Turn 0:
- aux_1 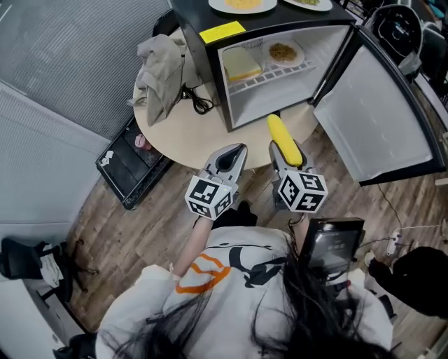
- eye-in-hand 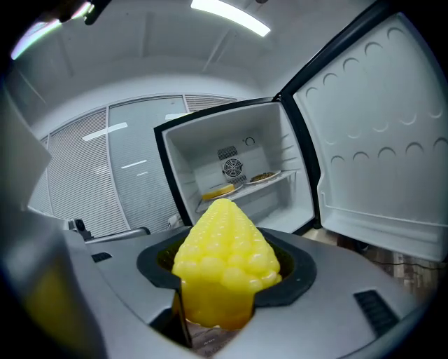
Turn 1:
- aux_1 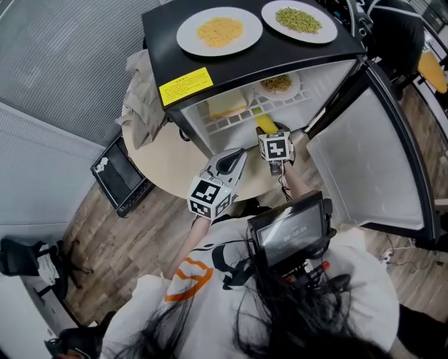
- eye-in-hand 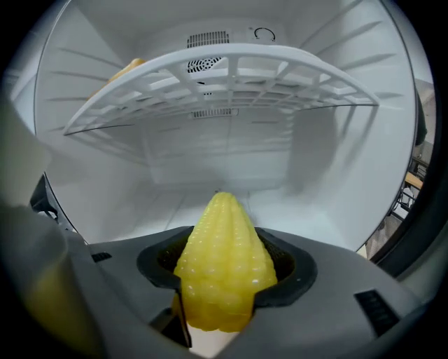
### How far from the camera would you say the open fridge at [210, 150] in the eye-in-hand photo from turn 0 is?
It's about 18.1 inches away.

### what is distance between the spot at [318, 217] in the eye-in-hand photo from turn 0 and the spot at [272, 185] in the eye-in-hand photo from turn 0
Around 9.9 inches, point to point.

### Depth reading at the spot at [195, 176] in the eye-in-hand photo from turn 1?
That's 9.3 inches.

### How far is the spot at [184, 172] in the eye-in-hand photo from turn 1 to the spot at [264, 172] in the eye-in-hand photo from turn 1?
Somewhere around 7.1 inches.

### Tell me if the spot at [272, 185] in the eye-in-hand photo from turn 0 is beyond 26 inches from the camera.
no

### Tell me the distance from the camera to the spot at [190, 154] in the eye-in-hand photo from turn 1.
8.7 inches from the camera.

